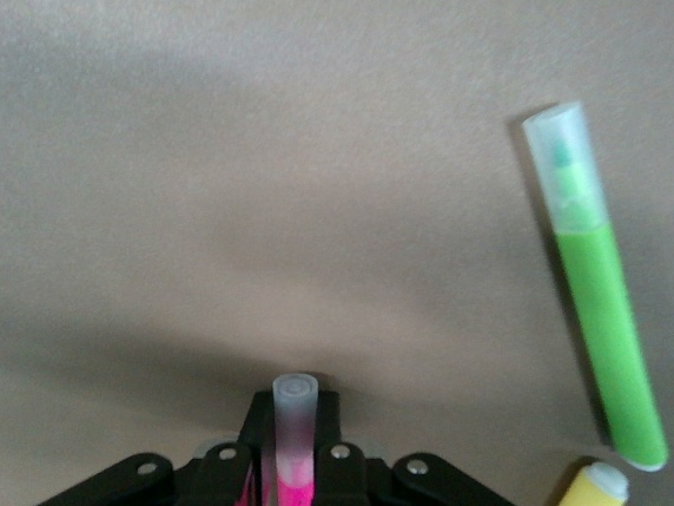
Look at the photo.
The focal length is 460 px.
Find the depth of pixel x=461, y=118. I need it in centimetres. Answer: 13.7 cm
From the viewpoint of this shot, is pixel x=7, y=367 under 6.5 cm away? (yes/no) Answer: No
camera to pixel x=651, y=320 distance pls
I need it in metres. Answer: 0.158 m
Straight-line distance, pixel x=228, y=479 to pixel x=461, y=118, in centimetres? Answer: 11.6 cm
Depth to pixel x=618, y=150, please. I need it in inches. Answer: 5.6 in
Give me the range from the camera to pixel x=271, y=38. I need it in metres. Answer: 0.128 m
